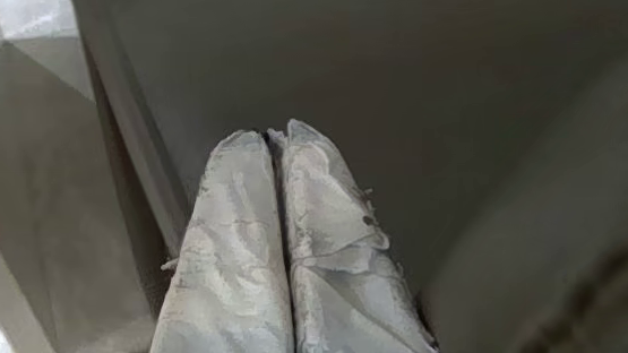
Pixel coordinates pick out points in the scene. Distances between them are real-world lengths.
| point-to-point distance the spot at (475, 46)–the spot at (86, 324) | 690 millimetres |
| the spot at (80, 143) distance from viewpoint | 1060 millimetres |
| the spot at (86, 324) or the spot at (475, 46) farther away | the spot at (86, 324) |
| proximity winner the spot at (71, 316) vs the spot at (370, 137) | the spot at (370, 137) |
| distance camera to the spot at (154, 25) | 345 millimetres |
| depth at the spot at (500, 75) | 335 millimetres |
